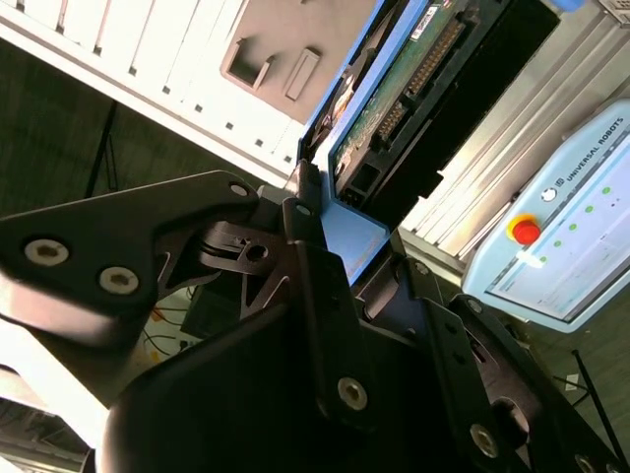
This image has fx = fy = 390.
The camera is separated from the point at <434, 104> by 11.6 centimeters.
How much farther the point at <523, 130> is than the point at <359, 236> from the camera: 32.4 centimeters.
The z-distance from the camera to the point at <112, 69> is 43.0 centimeters.
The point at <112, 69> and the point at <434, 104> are 43.4 centimeters apart.
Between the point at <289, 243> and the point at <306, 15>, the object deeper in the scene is the point at <306, 15>.
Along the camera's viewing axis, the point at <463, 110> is 11.5 centimeters out.
